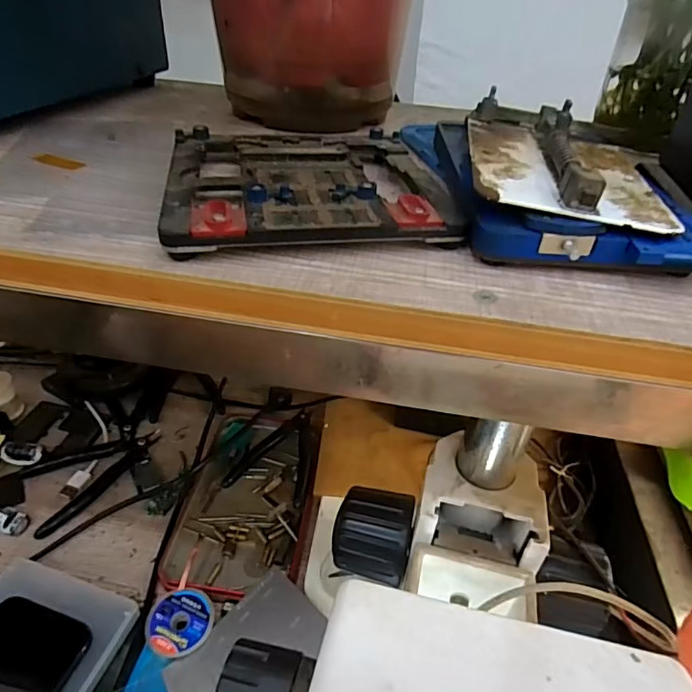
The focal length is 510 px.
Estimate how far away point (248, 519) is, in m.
0.440
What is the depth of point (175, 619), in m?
0.353
